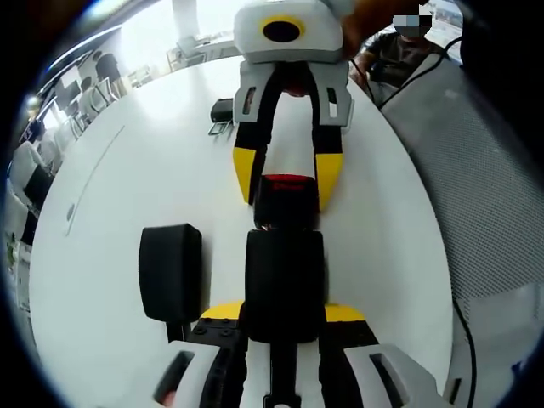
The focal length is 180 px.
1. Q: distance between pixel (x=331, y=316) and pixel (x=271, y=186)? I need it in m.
0.098 m or so.
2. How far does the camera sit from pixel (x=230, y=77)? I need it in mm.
I'd say 321 mm.
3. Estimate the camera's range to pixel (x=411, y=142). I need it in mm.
The depth is 207 mm.
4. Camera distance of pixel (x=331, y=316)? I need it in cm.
It's about 8.5 cm away.
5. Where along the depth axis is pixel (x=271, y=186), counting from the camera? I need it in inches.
5.3 in.
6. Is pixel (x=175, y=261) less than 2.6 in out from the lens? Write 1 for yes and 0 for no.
0
